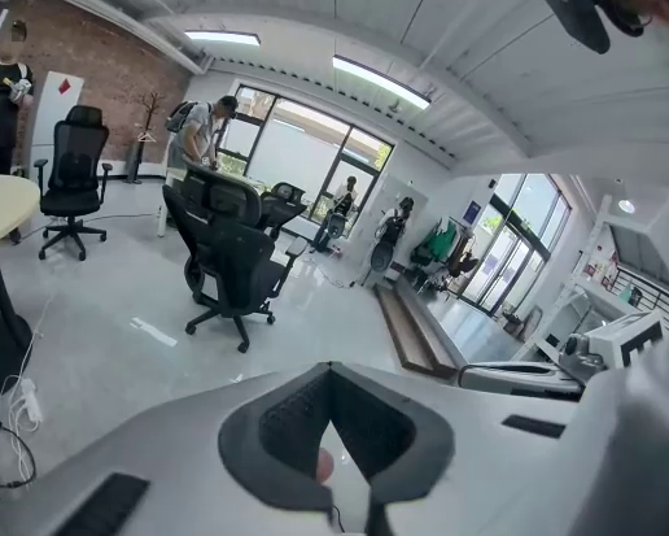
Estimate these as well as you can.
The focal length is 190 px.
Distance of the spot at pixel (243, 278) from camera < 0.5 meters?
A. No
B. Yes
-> A.
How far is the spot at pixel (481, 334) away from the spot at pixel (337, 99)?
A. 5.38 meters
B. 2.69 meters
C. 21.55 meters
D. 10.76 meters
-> A.
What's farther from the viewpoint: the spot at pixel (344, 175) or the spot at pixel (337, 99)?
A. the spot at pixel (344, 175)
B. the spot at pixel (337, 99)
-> A.
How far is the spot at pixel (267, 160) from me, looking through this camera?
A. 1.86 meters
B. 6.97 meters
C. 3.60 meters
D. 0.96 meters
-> C.
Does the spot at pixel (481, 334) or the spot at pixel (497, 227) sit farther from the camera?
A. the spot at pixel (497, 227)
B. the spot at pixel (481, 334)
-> A.
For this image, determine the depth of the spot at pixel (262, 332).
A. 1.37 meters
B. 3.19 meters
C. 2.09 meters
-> A.
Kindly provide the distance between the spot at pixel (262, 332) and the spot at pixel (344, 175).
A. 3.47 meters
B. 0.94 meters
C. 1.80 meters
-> A.
